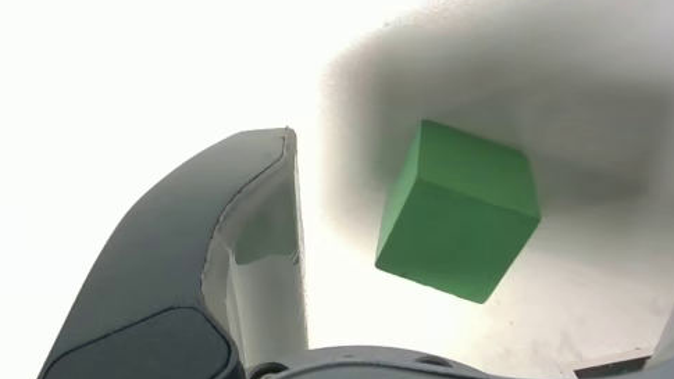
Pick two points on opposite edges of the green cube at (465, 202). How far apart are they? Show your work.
Actual size: about 5.5 cm
Edges: (435, 288), (487, 140)
Size in pixels = sqrt((487 - 435)^2 + (288 - 140)^2) = 157 px
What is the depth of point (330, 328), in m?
0.267
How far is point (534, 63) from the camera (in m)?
0.175
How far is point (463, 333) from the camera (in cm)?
24.9
